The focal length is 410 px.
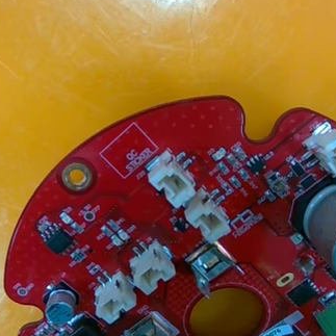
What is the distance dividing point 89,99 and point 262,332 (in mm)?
70

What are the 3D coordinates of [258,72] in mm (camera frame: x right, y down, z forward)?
(20, -21, 93)

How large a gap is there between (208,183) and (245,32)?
0.110 ft

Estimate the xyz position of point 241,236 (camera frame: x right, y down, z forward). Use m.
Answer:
(0.016, 0.015, 0.090)

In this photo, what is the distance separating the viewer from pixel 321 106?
95 mm

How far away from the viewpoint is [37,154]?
96 mm

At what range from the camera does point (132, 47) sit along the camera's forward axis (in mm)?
92

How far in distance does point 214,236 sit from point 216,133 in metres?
0.02

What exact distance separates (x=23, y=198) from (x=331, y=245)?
0.07 metres

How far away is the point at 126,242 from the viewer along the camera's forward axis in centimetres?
8.7

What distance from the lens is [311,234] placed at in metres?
0.08

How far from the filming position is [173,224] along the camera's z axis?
0.09 meters

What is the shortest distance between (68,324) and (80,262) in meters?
0.02

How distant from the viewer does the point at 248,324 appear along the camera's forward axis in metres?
0.10

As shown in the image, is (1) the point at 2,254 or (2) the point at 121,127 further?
(1) the point at 2,254

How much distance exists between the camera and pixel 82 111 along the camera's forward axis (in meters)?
0.10

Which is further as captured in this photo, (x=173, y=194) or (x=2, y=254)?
(x=2, y=254)

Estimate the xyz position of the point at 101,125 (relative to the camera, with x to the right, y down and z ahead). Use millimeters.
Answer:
(-15, -10, 95)

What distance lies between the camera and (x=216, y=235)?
0.08 meters
